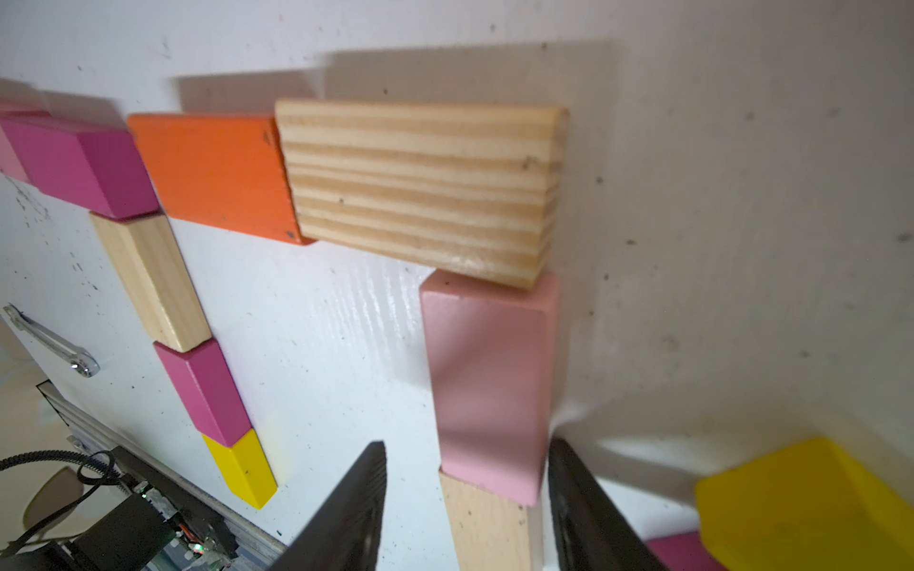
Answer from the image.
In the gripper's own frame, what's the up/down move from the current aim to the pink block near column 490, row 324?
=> Up 5.1 centimetres
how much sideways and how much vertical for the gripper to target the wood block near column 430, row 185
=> Left 0.7 centimetres, up 7.6 centimetres
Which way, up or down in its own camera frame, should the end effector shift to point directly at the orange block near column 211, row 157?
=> Up
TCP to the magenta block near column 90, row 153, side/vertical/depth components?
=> Left 12.6 centimetres, up 7.6 centimetres, forward 5.0 centimetres
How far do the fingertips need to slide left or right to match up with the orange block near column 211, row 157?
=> Left 6.5 centimetres
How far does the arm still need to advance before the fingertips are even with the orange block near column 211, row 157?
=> About 2.3 centimetres
